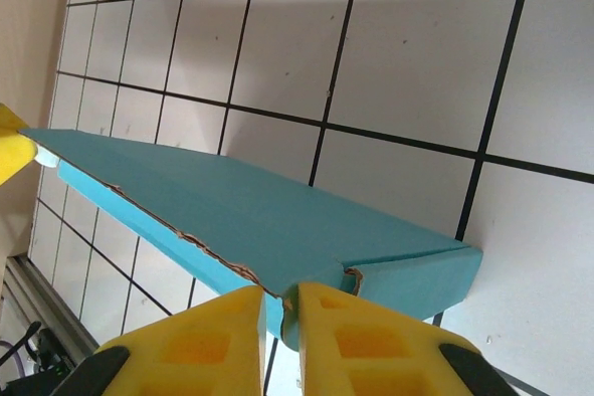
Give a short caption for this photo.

Yellow gripper at a blue cardboard piece

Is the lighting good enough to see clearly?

Yes, the scene is lit well enough to make things out, with some soft shadows.

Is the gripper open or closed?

Nearly closed

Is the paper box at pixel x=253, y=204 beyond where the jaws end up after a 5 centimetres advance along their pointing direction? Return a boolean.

true

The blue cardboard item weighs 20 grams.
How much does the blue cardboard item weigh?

The blue cardboard item weighs 20 grams.

